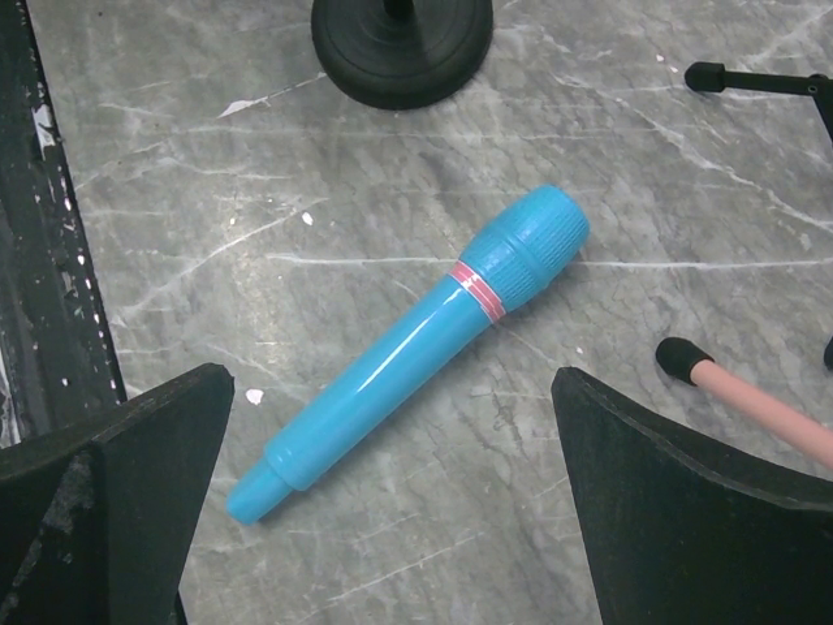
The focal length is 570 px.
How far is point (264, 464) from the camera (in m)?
0.29
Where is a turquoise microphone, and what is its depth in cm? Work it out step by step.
Location: (419, 345)
Edge pixels: (227, 509), (576, 204)
Size in pixels = √((576 - 227)² + (509 - 204)²) = 463 px
True size ≈ 23.3 cm
Depth = focal length × true size / size in pixels = 570 × 23.3 / 463 = 28.7 cm
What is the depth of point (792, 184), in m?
0.31
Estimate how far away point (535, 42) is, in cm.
33.8
